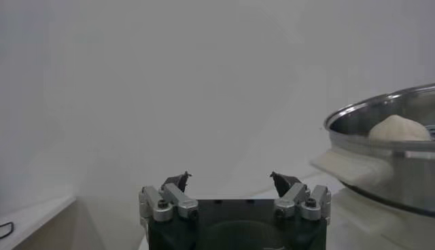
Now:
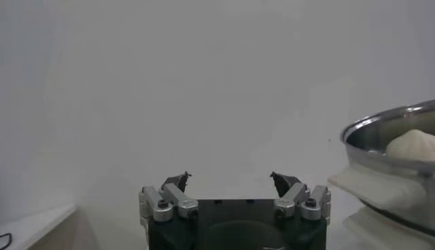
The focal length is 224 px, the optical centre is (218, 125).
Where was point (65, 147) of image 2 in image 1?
[62, 139]
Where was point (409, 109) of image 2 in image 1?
[389, 97]
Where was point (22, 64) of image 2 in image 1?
[16, 57]
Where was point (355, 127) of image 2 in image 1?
[339, 114]
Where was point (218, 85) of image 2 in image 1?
[211, 76]
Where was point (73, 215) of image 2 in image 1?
[71, 205]
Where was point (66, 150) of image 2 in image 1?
[63, 142]
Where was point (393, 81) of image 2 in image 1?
[380, 71]
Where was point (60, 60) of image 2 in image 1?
[54, 53]
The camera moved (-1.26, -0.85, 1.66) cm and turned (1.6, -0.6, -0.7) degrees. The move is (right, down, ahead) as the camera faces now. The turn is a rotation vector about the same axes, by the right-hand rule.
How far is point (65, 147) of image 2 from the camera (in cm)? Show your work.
Same point in image 1: (62, 139)
Lens distortion: small
Corrected for the turn = (62, 139) rotated by (-1.6, 0.6, 0.7) degrees = (65, 143)
Parallax in y = 143 - 147 = -4 px, too small to triangulate
Estimated depth: about 60.7 cm
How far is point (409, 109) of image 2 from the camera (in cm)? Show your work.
Same point in image 1: (389, 97)
Lens distortion: small
Corrected for the turn = (389, 97) rotated by (-1.6, 0.6, 0.7) degrees = (393, 105)
Parallax in x = 393 - 409 = -16 px
Pixels from centre = 393 - 218 = 175 px
Depth = (focal length * move right - pixels from centre * move ahead) / parallax = (224 * (-1.26) - 175 * 1.66) / (-16) = (-282.24 - 290.5) / (-16) = -572.74 / (-16) = 35.8 cm
